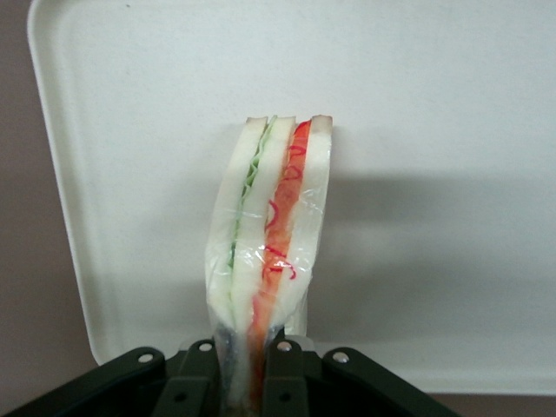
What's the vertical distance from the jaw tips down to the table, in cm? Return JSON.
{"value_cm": 6.7}

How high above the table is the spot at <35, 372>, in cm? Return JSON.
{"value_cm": 0.0}

